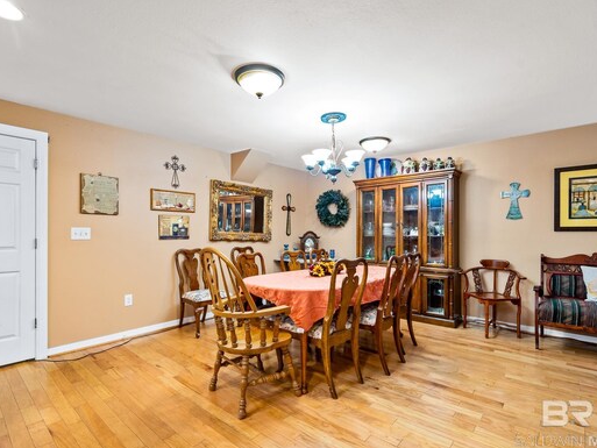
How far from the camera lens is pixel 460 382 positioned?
2.46 metres

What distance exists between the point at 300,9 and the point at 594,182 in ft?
12.0

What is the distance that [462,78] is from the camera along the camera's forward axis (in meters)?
2.40

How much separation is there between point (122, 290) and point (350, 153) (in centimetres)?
283

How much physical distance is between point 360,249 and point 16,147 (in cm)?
413

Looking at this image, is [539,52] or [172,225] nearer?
[539,52]

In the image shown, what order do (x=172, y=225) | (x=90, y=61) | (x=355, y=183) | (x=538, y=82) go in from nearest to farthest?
(x=90, y=61) < (x=538, y=82) < (x=172, y=225) < (x=355, y=183)

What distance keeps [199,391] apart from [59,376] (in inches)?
47.6

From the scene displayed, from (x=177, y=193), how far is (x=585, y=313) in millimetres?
4403

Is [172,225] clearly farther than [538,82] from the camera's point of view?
Yes

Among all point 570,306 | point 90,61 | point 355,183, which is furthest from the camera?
point 355,183

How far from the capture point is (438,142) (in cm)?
407

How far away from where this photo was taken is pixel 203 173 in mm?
4133

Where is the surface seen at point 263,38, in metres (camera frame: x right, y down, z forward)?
(-0.21, -1.10, 1.88)

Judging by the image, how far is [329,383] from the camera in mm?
2181

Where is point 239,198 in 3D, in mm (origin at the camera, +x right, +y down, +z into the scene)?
(-883, -372, 4579)

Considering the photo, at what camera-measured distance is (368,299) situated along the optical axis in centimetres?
265

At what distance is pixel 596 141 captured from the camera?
11.4 ft

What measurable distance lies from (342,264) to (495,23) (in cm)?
162

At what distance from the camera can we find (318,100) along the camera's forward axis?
2.74 m

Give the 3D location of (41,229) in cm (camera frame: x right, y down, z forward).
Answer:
(-236, 5, 278)

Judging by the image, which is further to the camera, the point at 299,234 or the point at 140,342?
the point at 299,234

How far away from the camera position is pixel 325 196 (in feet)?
17.6
